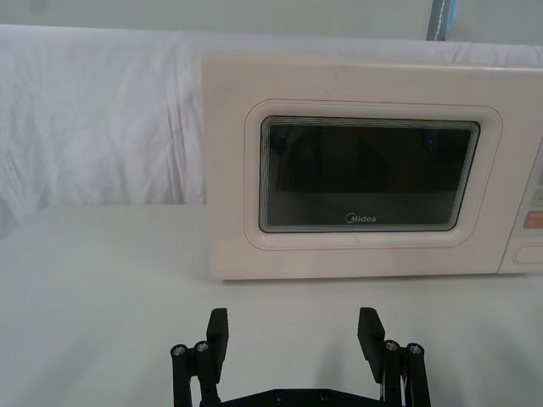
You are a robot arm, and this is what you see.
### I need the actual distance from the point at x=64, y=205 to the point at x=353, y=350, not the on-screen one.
approx. 24.5in

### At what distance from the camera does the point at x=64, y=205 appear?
approx. 26.4in

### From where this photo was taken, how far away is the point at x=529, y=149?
approx. 14.0in

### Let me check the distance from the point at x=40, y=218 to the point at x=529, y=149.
approx. 27.8in

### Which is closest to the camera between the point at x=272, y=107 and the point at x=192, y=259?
the point at x=272, y=107

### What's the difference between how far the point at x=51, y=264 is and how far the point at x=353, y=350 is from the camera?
approx. 4.9in

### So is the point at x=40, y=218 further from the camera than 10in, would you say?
yes

